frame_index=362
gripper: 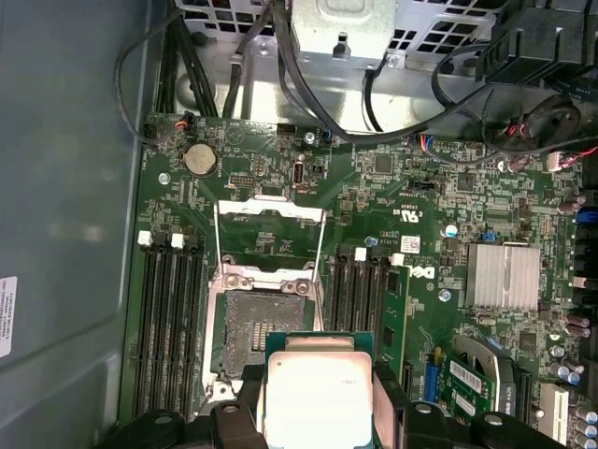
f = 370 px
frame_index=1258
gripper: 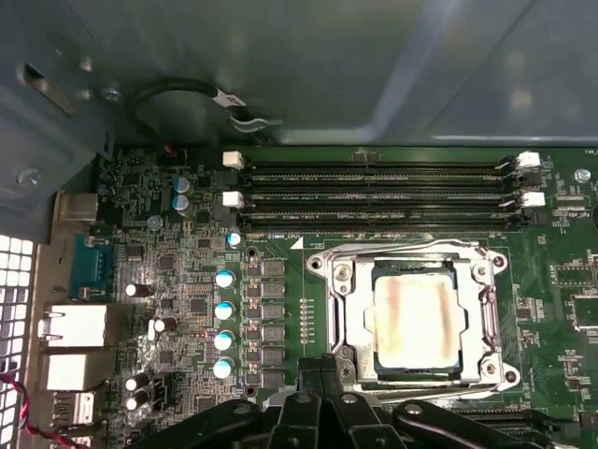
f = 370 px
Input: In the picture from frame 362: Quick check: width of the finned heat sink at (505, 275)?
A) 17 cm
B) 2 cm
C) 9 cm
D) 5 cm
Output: D)
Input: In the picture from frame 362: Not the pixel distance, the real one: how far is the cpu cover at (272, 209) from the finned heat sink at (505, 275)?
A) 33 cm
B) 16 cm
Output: B)
